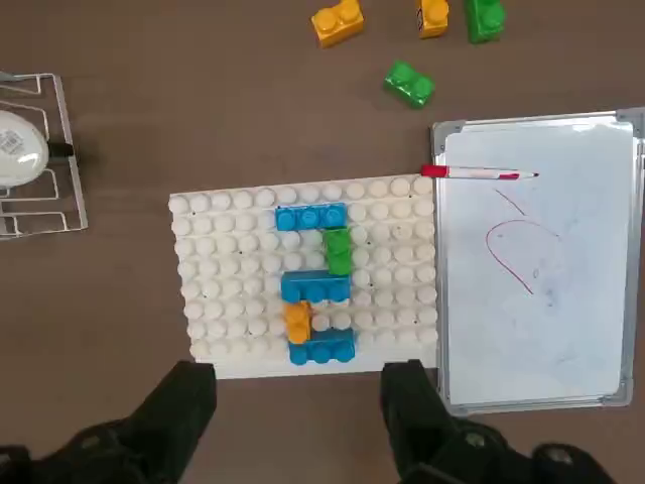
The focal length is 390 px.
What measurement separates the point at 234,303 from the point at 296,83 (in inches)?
13.06

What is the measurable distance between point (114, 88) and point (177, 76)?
0.10 m

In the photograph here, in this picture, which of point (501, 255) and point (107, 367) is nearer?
point (501, 255)

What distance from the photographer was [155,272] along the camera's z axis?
0.61m

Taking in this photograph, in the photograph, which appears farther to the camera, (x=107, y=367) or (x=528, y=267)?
(x=107, y=367)

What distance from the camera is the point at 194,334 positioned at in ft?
1.92

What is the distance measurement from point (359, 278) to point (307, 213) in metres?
0.13

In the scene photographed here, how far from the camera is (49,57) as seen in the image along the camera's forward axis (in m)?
0.56

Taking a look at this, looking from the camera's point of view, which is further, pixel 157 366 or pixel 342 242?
pixel 157 366

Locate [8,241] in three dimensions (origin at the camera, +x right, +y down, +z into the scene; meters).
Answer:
(-0.499, -0.007, 0.608)

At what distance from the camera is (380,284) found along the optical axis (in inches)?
22.27

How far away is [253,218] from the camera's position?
0.56 metres

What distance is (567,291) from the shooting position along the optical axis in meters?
0.57

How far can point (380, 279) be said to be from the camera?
0.56 metres

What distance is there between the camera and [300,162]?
1.885 ft

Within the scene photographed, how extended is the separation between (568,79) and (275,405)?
2.158 ft

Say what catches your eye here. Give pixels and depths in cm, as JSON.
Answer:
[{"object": "whiteboard", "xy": [564, 323], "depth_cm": 57.9}, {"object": "white baseplate", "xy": [231, 282], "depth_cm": 57.2}, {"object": "pen", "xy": [480, 173], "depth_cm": 54.3}]

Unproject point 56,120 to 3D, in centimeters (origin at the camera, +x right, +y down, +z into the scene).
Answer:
(-39.9, -18.7, 57.3)
